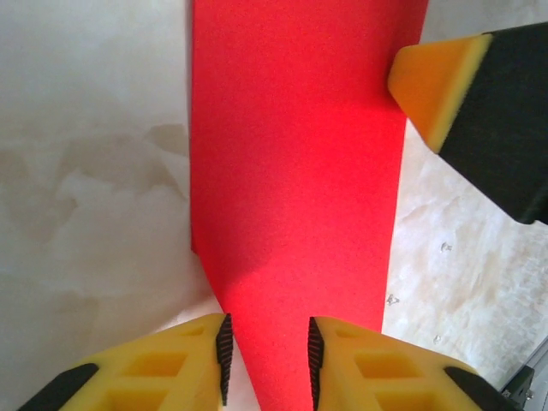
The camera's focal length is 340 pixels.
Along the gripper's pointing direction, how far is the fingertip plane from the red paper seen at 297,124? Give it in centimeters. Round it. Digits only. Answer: 4
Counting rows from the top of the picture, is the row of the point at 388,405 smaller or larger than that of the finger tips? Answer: Larger
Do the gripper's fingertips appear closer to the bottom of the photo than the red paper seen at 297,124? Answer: Yes
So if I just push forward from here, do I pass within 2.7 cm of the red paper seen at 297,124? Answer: No
